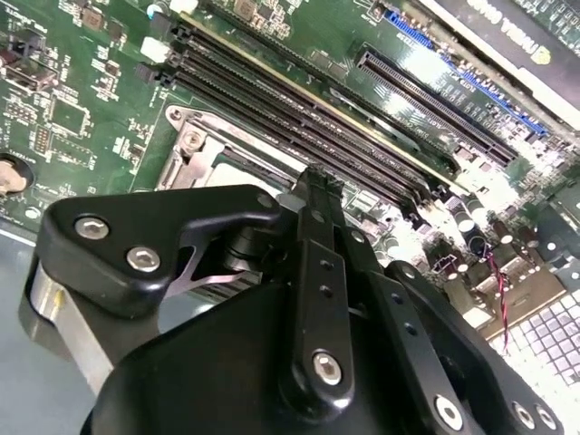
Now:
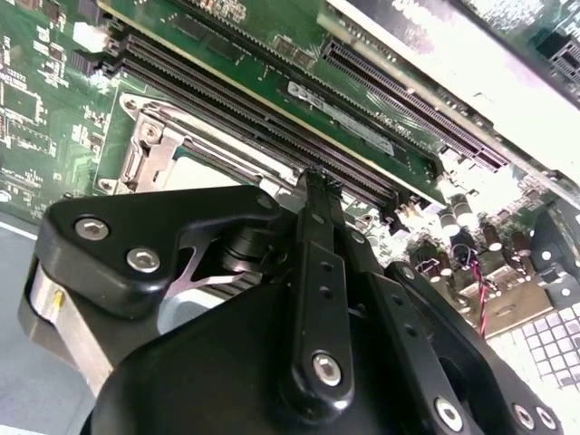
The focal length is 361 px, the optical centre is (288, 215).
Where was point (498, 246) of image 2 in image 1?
[509, 238]
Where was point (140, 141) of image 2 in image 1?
[181, 150]
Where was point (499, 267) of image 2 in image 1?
[511, 259]
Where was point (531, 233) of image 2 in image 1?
[535, 227]
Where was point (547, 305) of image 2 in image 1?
[560, 289]
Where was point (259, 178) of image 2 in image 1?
[291, 183]
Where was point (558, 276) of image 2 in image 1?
[567, 261]
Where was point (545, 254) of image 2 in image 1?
[550, 245]
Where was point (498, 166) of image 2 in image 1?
[507, 160]
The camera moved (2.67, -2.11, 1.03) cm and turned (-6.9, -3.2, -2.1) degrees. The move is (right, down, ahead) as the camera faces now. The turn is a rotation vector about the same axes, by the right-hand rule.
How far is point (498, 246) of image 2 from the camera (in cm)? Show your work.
Same point in image 1: (509, 238)
Lens distortion: small
Without the rotation = (509, 238) rotated by (6.9, 3.2, 2.1) degrees = (537, 203)
Shift in y = 203 - 246 = -43 px
Pixels from centre = 203 - 215 = -12 px
Depth = (focal length × move down - pixels from centre × move ahead) / shift = (361 × (-2.11) - (-12) × 1.03) / (-43) = (-761.71 - (-12.36)) / (-43) = -749.35 / (-43) = 17.4 cm
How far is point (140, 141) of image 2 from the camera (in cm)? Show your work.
Same point in image 1: (181, 150)
Lens distortion: small
Without the rotation = (181, 150) rotated by (6.9, 3.2, 2.1) degrees = (203, 102)
Shift in x = 203 - 140 = 63 px
Pixels from centre = 203 - 288 = -85 px
Depth = (focal length × move right - pixels from centre × move ahead) / shift = (361 × 2.67 - (-85) × 1.03) / 63 = (963.87 - (-87.55)) / 63 = 1051.42 / 63 = 16.7 cm
